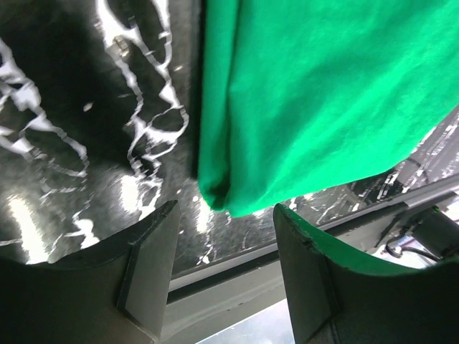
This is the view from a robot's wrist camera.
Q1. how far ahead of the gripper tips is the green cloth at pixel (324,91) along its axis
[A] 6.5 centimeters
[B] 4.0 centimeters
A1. [B]

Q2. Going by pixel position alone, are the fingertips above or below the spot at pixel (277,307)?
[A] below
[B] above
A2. [B]

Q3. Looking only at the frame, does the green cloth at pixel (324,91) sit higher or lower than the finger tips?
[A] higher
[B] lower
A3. [A]

